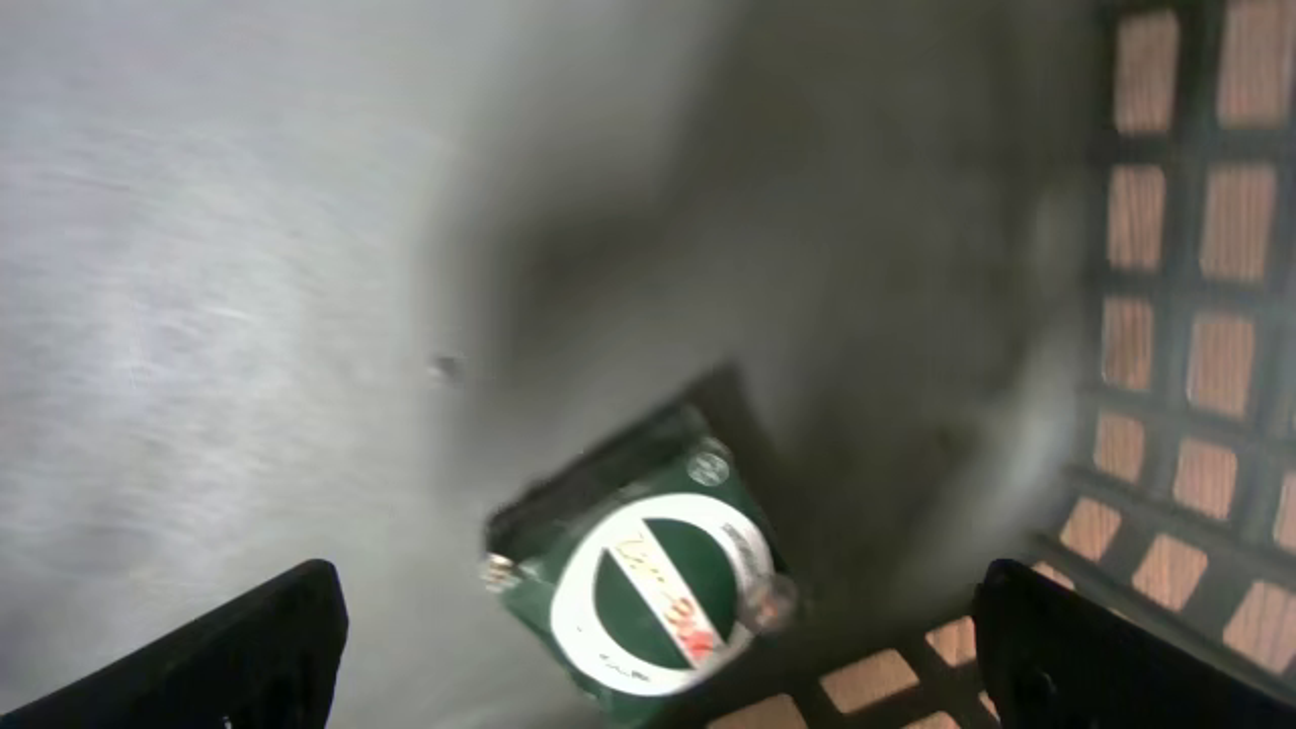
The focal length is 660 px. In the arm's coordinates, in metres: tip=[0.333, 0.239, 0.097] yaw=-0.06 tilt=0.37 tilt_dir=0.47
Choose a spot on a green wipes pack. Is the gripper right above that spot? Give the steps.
Green wipes pack: at (632, 559)
Where the gripper would land: (553, 421)
Error right in the image ≈ 0.014 m
Error up in the image ≈ -0.028 m
Image right, in the arm's axes = (cos(yaw), sin(yaw)) = (cos(-0.06), sin(-0.06)) = (0.998, -0.060)
Image up, in the arm's axes = (-sin(yaw), cos(yaw)) = (0.060, 0.998)
Move = error right * image right + error up * image up = 0.014 * (0.998, -0.060) + (-0.028) * (0.060, 0.998) = (0.012, -0.029) m
New position = tip + move = (0.333, 0.239) + (0.012, -0.029) = (0.345, 0.210) m
Length of the move = sqrt(0.012^2 + (-0.029)^2) = 0.031 m
Lined up (within 0.02 m)? 0.031 >= 0.02, so no
